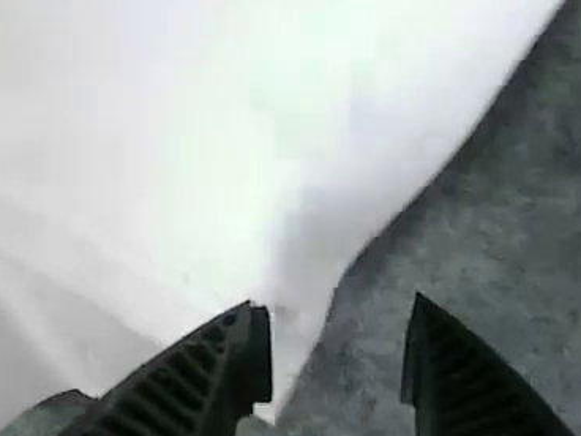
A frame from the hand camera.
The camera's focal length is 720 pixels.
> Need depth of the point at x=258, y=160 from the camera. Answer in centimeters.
Looks like 15.4 centimeters.
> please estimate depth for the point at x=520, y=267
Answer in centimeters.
Roughly 16.0 centimeters from the viewpoint.
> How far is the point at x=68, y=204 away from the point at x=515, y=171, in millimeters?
It comes to 99 millimeters.
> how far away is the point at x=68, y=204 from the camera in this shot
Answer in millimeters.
Estimated at 165 millimeters.
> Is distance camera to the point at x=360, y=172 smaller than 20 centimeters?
yes
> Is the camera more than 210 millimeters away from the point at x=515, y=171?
no
